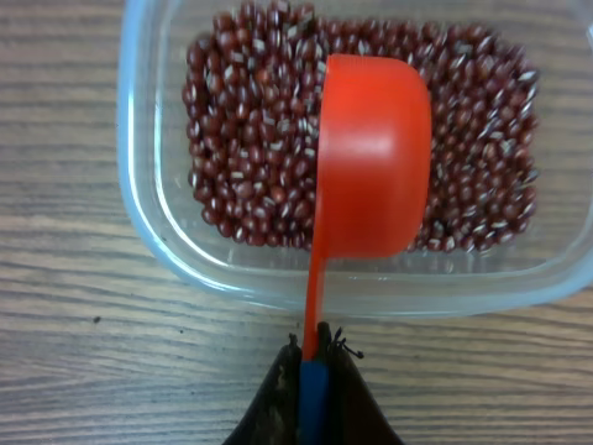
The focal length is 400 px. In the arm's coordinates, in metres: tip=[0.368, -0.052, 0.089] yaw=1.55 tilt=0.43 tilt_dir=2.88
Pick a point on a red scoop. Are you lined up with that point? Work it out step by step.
Red scoop: at (373, 148)
Going straight down, the gripper lands at: (304, 291)
Offset right in the picture ≈ 0.013 m
Offset up in the picture ≈ 0.052 m
Picture right, in the arm's axes = (cos(yaw), sin(yaw)) = (cos(1.55), sin(1.55)) = (0.021, 1.000)
Picture up, in the arm's axes = (-sin(yaw), cos(yaw)) = (-1.000, 0.021)
Move = offset right × picture right + offset up × picture up = 0.013 × (0.021, 1.000) + 0.052 × (-1.000, 0.021) = (-0.052, 0.014) m
Target = tip + move = (0.368, -0.052) + (-0.052, 0.014) = (0.316, -0.038) m
Length of the move = √((-0.052)² + 0.014²) = 0.054 m
Lined up (within 0.02 m)? 0.054 ≥ 0.02, so no
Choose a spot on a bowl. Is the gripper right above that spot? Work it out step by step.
Bowl: at (582, 36)
Going straight down, the gripper lands at: (304, 291)
Offset right in the picture ≈ 0.140 m
Offset up in the picture ≈ 0.127 m
Picture right, in the arm's axes = (cos(yaw), sin(yaw)) = (cos(1.55), sin(1.55)) = (0.021, 1.000)
Picture up, in the arm's axes = (-sin(yaw), cos(yaw)) = (-1.000, 0.021)
Move = offset right × picture right + offset up × picture up = 0.140 × (0.021, 1.000) + 0.127 × (-1.000, 0.021) = (-0.124, 0.143) m
Target = tip + move = (0.368, -0.052) + (-0.124, 0.143) = (0.244, 0.091) m
Length of the move = √((-0.124)² + 0.143²) = 0.189 m
Lined up (within 0.02 m)? 0.189 ≥ 0.02, so no
